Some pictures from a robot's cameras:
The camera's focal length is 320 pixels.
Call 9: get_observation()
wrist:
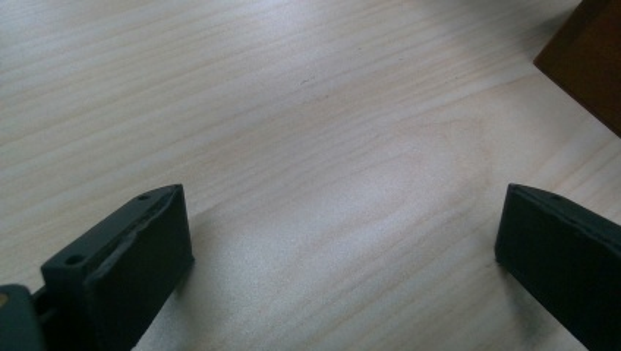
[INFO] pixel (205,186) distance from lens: 10.8 centimetres.
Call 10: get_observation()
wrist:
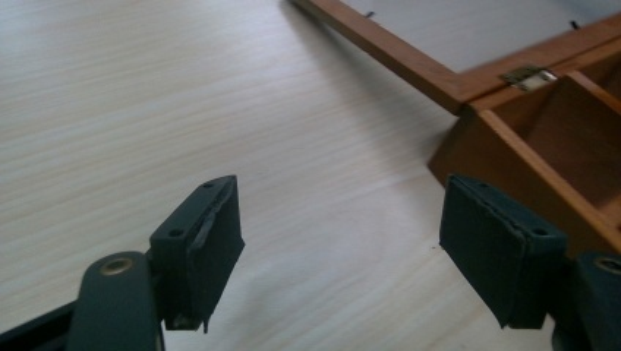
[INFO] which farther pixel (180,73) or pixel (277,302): Pixel (180,73).
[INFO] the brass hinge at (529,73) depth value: 15.6 centimetres.
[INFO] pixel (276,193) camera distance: 16.9 centimetres.
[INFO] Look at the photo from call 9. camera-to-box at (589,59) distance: 11.5 centimetres.
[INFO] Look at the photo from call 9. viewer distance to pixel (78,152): 11.4 centimetres.
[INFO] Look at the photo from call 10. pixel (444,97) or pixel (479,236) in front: Pixel (479,236).
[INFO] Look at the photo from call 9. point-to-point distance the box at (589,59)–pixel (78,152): 18.8 centimetres.
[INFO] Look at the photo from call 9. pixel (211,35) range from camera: 14.1 centimetres.
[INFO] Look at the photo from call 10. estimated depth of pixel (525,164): 13.0 centimetres.
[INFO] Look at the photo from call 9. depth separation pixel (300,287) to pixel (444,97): 3.1 centimetres.
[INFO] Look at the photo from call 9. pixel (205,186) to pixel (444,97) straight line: 9.6 centimetres.
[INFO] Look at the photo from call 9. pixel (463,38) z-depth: 13.9 centimetres.
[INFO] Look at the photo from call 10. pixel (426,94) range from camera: 15.9 centimetres.
